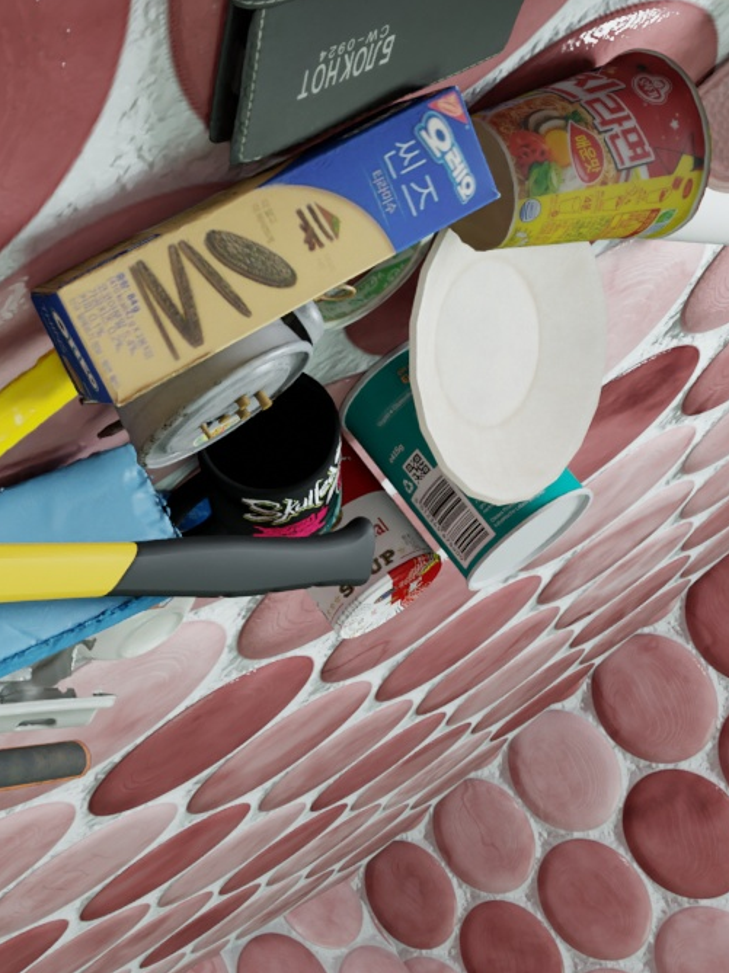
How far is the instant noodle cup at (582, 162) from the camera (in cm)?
68.8
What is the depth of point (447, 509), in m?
0.83
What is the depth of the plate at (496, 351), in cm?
79.1
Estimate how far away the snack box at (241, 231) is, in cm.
58.7
